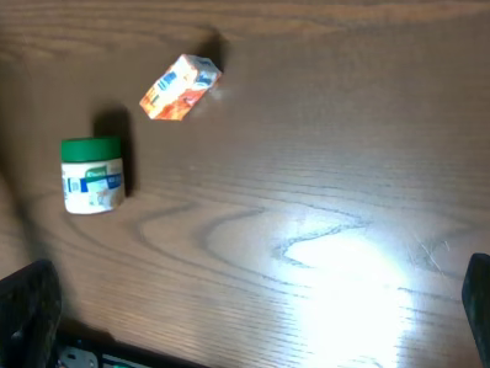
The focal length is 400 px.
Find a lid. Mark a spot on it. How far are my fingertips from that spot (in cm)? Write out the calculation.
Where the fingertips would meet: pixel (254, 292), depth: about 9.5 cm
Lid: pixel (81, 149), depth: about 44.3 cm
Forward = object depth - fingertip depth = 44.3 - 9.5 = 34.8 cm
Right of the fingertips: about -19.2 cm
Down from the fingertips: about -3.1 cm
Total distance = sqrt(forward^2 + right^2 + down^2) = sqrt(34.8^2 + (-19.2)^2 + (-3.1)^2) = 39.9 cm
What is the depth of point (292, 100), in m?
0.401
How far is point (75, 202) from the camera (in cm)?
44.3
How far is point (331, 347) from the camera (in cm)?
41.3
